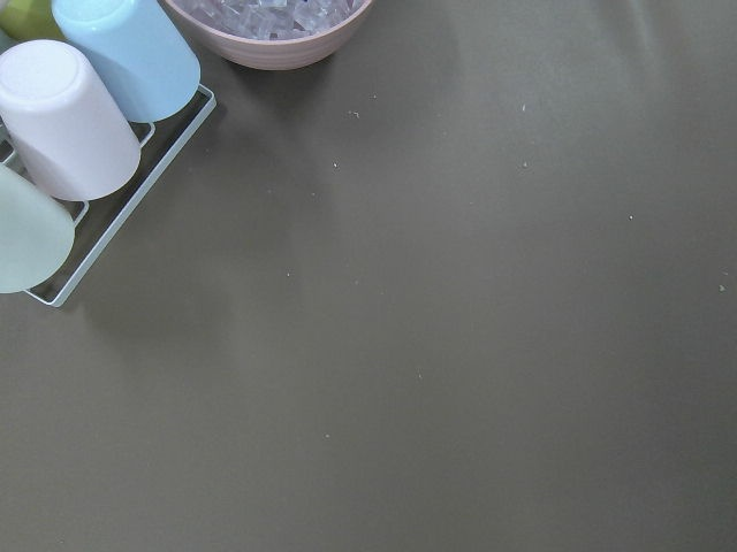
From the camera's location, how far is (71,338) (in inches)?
17.18

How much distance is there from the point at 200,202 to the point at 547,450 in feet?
1.22

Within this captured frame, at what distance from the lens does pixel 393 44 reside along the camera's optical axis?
526 mm

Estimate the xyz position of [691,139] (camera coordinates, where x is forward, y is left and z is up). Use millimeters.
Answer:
(542, -327, 142)

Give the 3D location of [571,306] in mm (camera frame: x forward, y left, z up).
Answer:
(490, -185, -25)

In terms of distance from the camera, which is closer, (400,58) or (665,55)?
(400,58)

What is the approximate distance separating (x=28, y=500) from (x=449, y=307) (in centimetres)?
37.0

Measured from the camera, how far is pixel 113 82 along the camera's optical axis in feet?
1.16

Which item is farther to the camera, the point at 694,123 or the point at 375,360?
the point at 694,123

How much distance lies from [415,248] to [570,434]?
21.1 centimetres

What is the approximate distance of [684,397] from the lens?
1.590ft

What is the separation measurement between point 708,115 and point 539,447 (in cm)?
38.5

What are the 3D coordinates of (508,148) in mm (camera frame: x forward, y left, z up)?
(516, -134, 126)

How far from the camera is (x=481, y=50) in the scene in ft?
1.76

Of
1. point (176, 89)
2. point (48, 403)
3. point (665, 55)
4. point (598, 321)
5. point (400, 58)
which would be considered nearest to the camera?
point (176, 89)

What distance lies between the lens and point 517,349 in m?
0.48

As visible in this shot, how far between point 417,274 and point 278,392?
0.520 feet

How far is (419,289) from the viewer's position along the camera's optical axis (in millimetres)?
478

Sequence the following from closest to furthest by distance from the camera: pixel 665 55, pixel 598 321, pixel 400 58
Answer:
pixel 598 321, pixel 400 58, pixel 665 55

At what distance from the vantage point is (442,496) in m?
0.44

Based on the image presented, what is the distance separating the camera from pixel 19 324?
43.4cm

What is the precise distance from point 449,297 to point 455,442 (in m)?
0.12

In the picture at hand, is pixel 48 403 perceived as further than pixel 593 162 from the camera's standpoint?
No
